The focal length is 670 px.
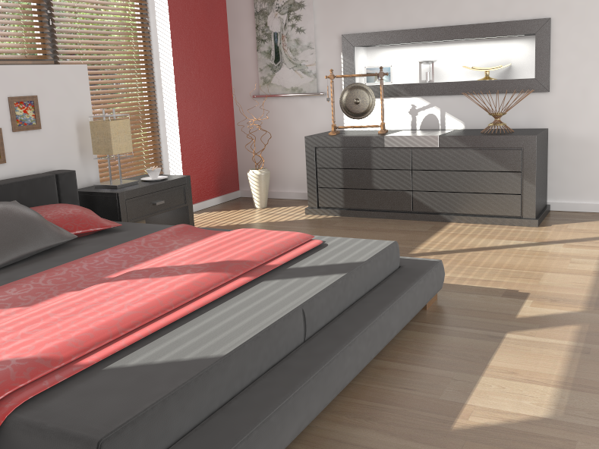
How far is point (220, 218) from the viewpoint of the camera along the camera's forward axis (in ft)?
17.3

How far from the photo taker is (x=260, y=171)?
549 cm

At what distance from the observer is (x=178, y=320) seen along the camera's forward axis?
2.15 meters

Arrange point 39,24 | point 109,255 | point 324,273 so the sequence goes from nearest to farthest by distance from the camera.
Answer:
point 324,273 → point 109,255 → point 39,24

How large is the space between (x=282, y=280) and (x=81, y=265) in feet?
2.78

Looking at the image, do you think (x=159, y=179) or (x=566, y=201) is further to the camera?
(x=566, y=201)

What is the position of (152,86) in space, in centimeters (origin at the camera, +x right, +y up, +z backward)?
(-117, 110, -538)

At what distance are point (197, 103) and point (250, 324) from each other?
3773mm

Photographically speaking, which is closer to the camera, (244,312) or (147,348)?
(147,348)

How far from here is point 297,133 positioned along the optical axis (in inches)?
227

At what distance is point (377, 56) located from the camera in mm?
5548

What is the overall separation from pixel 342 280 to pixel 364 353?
0.32 m

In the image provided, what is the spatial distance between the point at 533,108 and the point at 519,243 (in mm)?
1290

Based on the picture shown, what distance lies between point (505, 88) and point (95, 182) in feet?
9.75

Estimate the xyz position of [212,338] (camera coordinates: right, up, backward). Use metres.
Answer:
(-0.26, -0.33, -1.99)

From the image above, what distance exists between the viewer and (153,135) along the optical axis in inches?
211

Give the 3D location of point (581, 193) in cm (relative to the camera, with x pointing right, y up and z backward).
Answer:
(203, 22, -479)

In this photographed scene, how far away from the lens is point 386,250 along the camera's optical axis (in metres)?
2.89

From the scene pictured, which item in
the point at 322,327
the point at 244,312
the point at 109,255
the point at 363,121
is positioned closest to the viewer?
the point at 244,312

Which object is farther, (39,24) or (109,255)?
(39,24)

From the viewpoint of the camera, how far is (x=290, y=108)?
576cm

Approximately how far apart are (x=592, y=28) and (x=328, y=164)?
206 centimetres

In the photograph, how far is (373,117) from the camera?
5.41 meters
